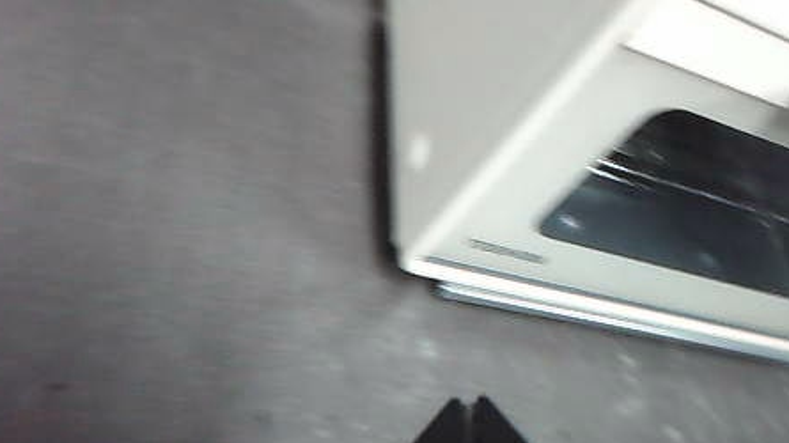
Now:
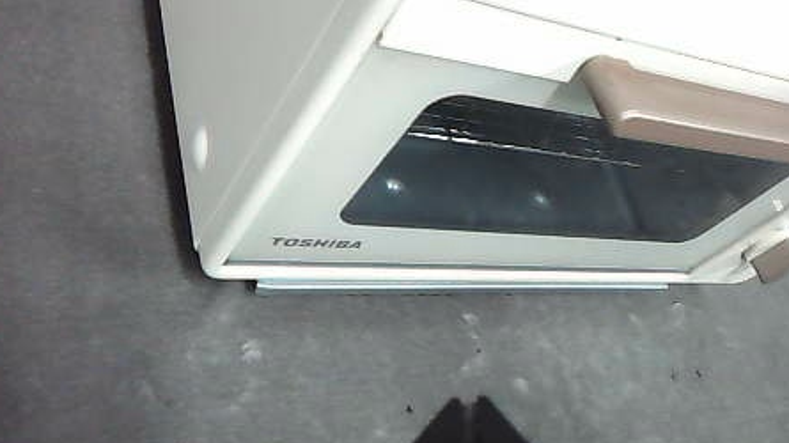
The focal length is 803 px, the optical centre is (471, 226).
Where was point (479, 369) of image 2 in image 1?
[635, 411]
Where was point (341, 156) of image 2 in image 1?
[556, 159]
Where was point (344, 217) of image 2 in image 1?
[540, 227]
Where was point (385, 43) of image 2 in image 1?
[630, 43]
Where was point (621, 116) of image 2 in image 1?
out of view
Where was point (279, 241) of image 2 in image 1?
[474, 244]
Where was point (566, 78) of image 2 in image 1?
[788, 104]
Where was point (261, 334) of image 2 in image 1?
[436, 336]
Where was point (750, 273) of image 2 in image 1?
out of view
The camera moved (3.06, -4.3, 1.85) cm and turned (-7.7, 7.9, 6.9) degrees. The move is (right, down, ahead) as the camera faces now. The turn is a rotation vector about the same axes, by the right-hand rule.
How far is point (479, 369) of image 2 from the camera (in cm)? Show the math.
Match in image 1: (635, 411)
Lens distortion: small
Without the rotation = (635, 411) rotated by (7.7, -7.9, -6.9) degrees = (534, 284)
Shift in y = 284 - 369 = -85 px
Pixels from centre = 284 - 226 = 58 px
Depth = (focal length * move down - pixels from centre * move ahead) / shift = (803 * (-4.3) - 58 * 1.85) / (-85) = (-3452.9 - 107.3) / (-85) = -3560.2 / (-85) = 41.9 cm
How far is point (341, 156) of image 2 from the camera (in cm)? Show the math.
Match in image 1: (556, 159)
Lens distortion: small
Without the rotation = (556, 159) rotated by (7.7, -7.9, -6.9) degrees = (430, 46)
Shift in y = 46 - 156 = -110 px
Pixels from centre = 46 - 226 = -180 px
Depth = (focal length * move down - pixels from centre * move ahead) / shift = (803 * (-4.3) - (-180) * 1.85) / (-110) = (-3452.9 - (-333)) / (-110) = -3119.9 / (-110) = 28.4 cm
